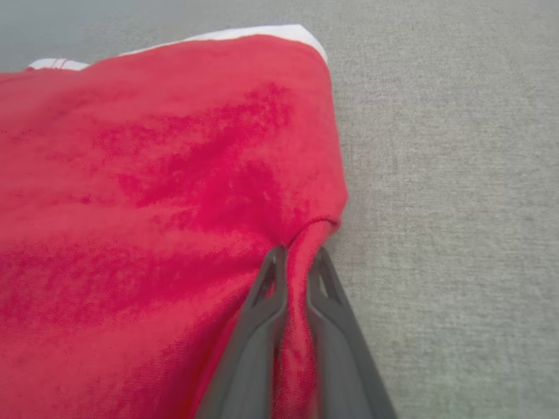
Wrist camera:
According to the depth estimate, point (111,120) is 5.3 in from the camera.
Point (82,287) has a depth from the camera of 4.0 in.
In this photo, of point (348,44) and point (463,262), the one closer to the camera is point (463,262).
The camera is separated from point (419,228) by 4.4 in.
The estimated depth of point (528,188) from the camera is 4.5 in.
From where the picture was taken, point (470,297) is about 3.8 in away.
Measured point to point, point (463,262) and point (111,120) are 5.5 in apart.
